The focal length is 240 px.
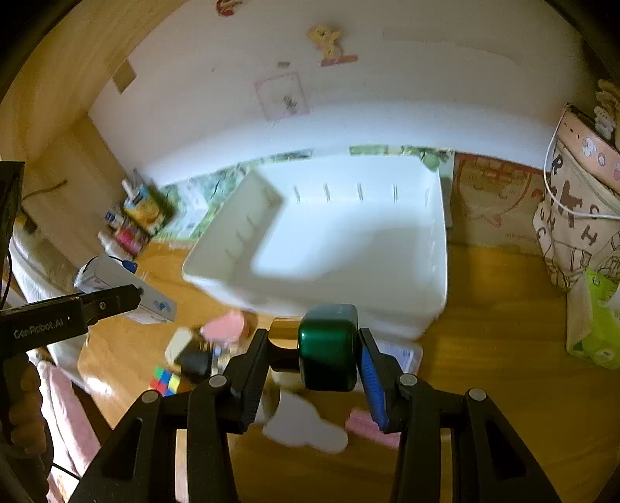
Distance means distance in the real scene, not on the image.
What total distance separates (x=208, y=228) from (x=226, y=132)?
181mm

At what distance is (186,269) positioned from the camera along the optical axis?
0.294 m

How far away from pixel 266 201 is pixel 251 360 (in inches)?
15.77

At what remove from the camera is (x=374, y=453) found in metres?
0.185

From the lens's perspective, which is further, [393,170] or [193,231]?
[193,231]

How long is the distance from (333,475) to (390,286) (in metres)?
0.233

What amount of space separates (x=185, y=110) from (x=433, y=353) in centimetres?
53.7

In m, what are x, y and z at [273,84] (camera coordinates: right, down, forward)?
(-0.057, -0.267, 0.258)

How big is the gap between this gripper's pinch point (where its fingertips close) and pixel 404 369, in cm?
12.1

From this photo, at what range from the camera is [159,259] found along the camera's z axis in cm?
48.8

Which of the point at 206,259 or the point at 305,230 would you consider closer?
the point at 206,259

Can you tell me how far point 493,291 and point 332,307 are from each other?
248 millimetres

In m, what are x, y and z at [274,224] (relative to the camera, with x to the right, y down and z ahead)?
(-0.070, -0.087, 0.418)

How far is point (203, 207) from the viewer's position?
54.6cm

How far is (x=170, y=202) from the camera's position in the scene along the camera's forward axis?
0.566 metres

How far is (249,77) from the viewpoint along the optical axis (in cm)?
25.0

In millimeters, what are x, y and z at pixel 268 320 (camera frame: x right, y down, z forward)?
(-61, 62, 310)

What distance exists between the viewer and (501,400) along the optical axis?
0.170 meters

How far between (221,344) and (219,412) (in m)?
0.240

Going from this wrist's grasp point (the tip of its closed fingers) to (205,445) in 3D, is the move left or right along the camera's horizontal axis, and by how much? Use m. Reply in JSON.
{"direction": "left", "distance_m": 0.028}

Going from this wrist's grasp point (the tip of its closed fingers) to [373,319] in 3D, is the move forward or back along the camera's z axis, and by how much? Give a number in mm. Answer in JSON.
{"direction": "forward", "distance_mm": 72}

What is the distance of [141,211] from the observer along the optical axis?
501 mm

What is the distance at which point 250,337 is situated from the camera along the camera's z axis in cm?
30.4

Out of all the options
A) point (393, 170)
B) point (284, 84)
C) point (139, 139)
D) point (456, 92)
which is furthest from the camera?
point (139, 139)

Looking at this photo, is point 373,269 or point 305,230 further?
point 305,230

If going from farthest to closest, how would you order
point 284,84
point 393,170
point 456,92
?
1. point 393,170
2. point 284,84
3. point 456,92

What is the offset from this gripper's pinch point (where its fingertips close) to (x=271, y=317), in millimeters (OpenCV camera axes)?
(-58, 22, 182)
